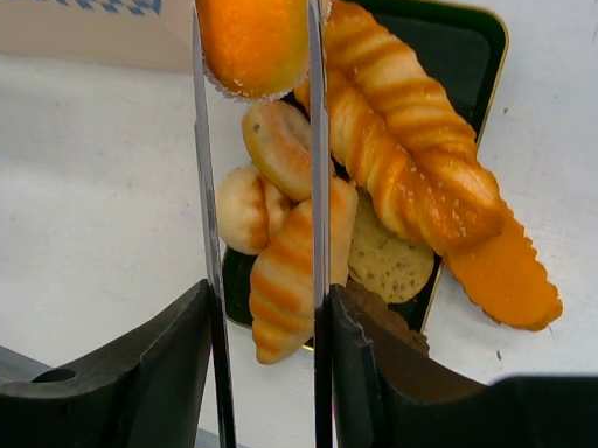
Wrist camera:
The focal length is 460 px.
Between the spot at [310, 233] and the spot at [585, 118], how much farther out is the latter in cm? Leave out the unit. 5.2
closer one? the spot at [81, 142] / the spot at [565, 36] spot at [565, 36]
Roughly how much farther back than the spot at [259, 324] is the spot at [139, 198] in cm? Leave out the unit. 11.2
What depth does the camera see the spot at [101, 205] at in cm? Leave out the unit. 46.3
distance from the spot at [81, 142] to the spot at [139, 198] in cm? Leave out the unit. 9.2
